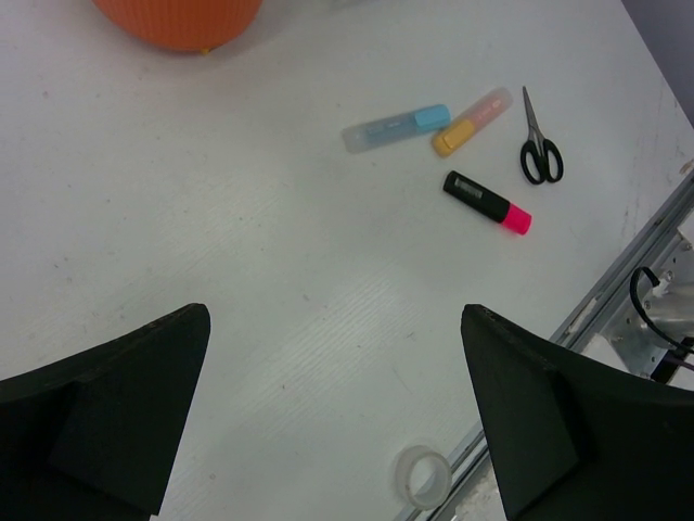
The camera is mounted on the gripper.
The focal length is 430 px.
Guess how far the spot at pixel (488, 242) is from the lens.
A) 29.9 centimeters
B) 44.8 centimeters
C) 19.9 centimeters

B

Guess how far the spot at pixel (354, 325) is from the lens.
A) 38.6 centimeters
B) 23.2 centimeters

A

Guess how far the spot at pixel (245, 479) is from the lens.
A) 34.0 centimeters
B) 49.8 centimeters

A

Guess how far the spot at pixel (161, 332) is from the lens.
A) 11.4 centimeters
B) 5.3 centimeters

A

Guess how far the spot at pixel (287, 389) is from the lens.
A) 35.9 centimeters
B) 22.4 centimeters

A

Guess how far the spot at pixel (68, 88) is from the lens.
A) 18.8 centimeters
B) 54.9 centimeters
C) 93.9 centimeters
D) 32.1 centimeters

D

